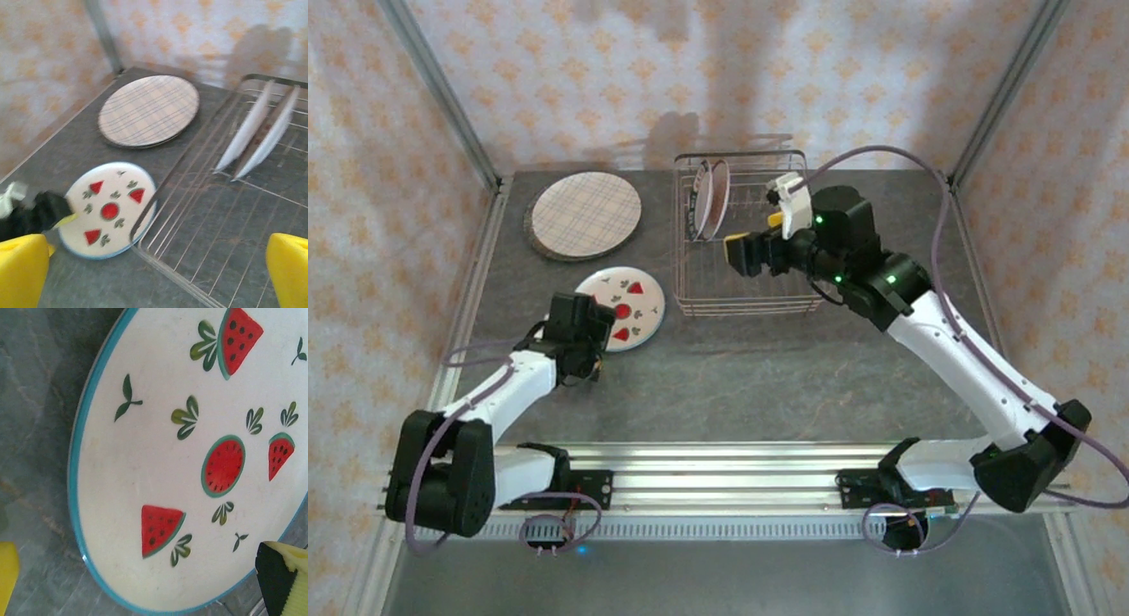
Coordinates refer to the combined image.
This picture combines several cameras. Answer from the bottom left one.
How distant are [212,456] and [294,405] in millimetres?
82

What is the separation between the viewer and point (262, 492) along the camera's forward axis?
196 millimetres

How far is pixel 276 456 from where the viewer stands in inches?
7.60

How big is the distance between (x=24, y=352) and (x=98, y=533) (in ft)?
0.258

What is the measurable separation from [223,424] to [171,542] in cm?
7.4

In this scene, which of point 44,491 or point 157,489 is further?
point 157,489

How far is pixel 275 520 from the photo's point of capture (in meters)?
0.213

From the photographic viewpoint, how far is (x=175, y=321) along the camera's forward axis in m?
0.106

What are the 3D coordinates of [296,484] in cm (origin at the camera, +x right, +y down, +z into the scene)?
(11.3, 1.8, 21.0)

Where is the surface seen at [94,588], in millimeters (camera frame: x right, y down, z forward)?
(-33, 70, 137)

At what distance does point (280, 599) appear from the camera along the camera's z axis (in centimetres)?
8.3

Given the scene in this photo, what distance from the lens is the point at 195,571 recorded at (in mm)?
171

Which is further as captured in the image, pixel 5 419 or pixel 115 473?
pixel 115 473

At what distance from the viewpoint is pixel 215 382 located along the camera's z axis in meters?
0.132

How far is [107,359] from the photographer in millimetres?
90

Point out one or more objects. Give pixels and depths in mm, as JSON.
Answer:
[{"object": "plate", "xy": [188, 456], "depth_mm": 136}]

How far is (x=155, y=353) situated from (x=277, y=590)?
9.7cm

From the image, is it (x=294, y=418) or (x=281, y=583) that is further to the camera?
(x=294, y=418)
